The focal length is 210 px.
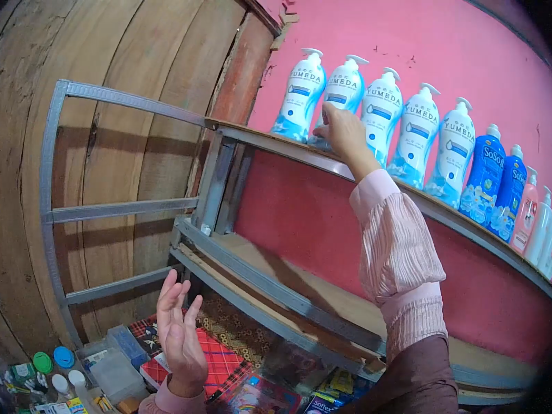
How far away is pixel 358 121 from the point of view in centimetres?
33.3

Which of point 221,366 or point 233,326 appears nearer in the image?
point 221,366

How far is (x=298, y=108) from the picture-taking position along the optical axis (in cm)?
43.0

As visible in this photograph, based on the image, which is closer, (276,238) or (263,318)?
(263,318)

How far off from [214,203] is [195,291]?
36.9 centimetres

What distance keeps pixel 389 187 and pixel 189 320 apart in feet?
1.133

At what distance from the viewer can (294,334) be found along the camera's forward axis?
1.285 ft

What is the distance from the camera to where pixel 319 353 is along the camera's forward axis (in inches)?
14.36

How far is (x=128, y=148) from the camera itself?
1.427ft

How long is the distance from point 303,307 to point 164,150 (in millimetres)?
560

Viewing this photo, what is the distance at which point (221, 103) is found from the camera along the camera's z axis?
645 millimetres

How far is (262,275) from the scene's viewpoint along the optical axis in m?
0.414

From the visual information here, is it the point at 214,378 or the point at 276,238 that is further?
the point at 276,238

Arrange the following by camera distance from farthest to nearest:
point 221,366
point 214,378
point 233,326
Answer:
1. point 233,326
2. point 221,366
3. point 214,378

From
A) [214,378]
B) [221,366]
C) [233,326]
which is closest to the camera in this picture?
[214,378]

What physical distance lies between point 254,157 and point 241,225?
26.8cm

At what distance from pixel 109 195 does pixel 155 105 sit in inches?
10.62

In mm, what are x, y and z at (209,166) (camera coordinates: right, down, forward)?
(-198, -121, 604)

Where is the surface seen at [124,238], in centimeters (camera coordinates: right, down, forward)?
(-45.9, 9.8, 51.7)

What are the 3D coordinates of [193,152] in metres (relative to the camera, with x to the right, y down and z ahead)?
(-0.273, -0.182, 0.650)

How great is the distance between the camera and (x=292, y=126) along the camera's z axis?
441mm

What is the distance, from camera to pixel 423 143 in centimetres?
34.3

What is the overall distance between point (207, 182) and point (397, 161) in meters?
0.513
